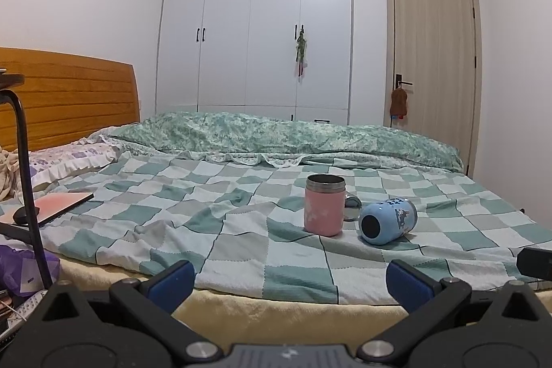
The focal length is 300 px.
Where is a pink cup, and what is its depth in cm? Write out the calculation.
Pixel: (324, 189)
Edges: (304, 204), (344, 206)
Size in the image = √((344 - 304)² + (206 - 204)²) = 40 px
Physical size ≈ 7.7 cm
Depth = focal length × physical size / size in the image = 300 × 7.7 / 40 = 57.8 cm
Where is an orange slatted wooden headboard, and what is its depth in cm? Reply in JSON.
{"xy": [71, 96], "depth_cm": 130.8}
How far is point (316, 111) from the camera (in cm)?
239.6
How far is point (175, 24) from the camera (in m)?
2.286
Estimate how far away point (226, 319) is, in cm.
36.3
